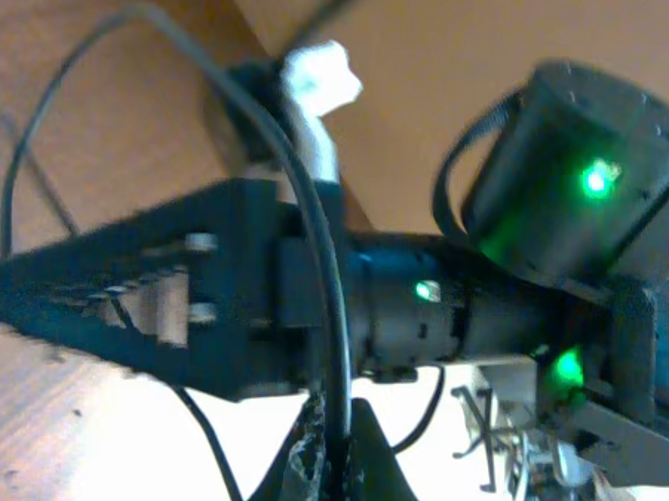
I'm checking: point (485, 319) further than 9.8 cm from the camera?
Answer: Yes
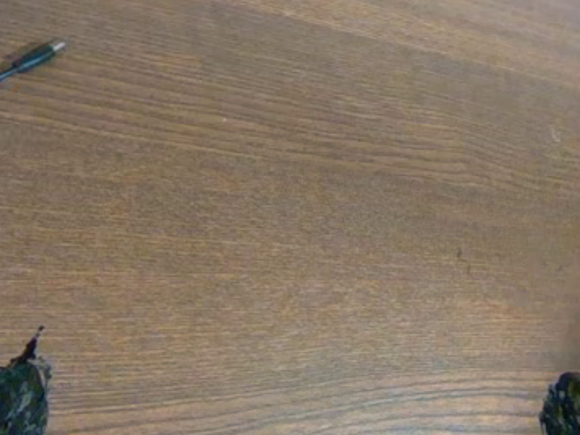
I'm checking: point (263, 108) further than 20 cm from the camera?
Answer: Yes
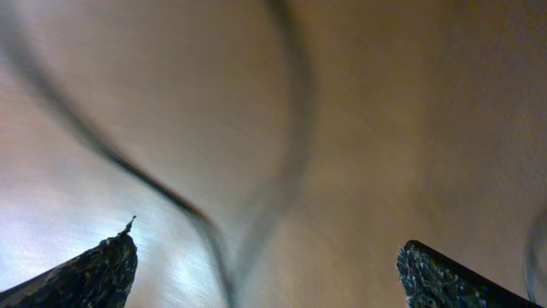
I'm checking: point (419, 34) further than 32 cm from the camera?
Answer: No
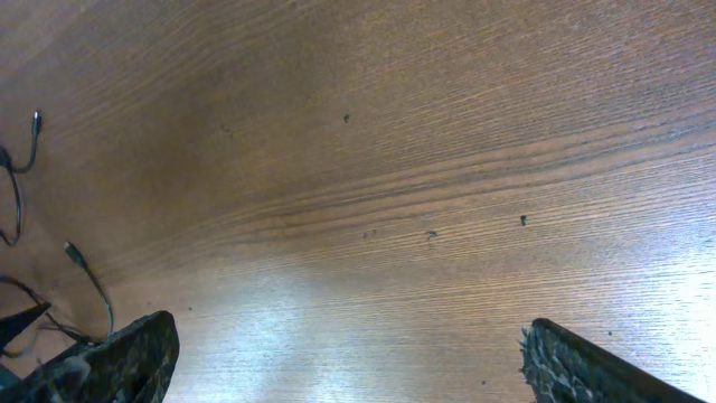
I'm checking: point (665, 55) further than 10 cm from the camera?
Answer: Yes
